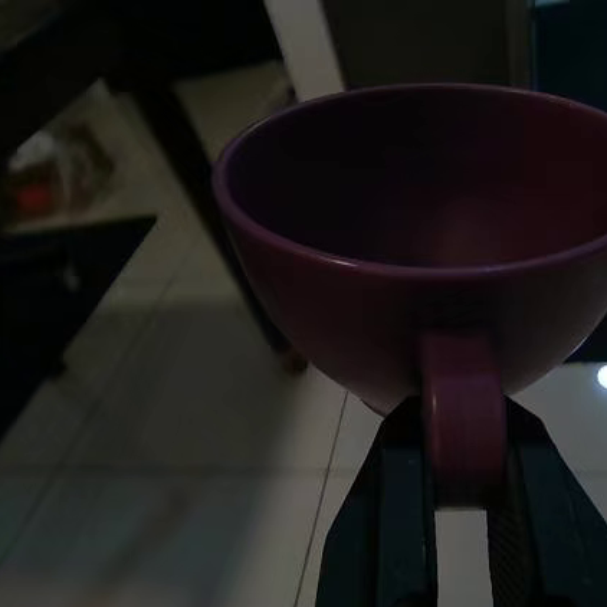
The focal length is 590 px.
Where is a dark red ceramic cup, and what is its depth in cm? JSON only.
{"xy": [437, 236], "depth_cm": 17.6}
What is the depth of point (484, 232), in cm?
17.2
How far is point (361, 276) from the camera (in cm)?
8.7
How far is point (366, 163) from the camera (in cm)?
16.6
